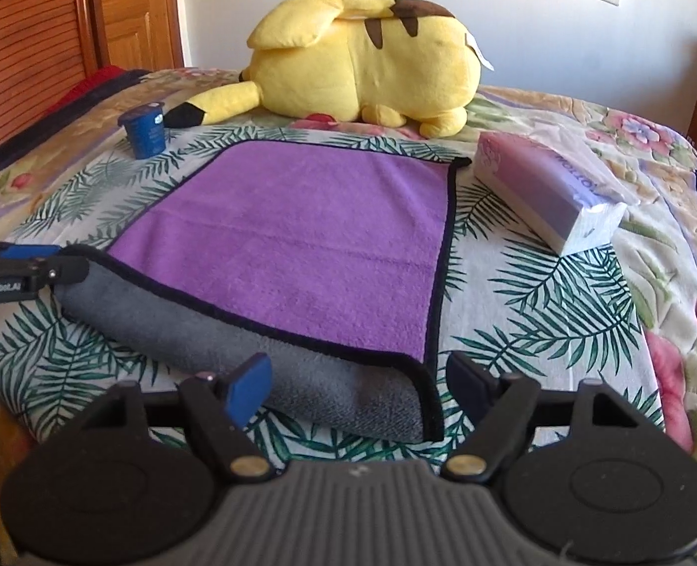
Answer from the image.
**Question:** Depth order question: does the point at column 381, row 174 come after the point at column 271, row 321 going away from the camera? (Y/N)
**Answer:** Y

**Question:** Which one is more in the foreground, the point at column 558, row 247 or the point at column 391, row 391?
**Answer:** The point at column 391, row 391

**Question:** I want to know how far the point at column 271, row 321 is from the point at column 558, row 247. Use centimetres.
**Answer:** 24.1 cm

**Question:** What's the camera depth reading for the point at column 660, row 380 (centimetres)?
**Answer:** 20.4 cm

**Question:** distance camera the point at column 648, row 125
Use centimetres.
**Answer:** 57.2 cm

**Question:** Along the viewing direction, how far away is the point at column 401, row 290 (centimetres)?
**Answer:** 24.7 cm

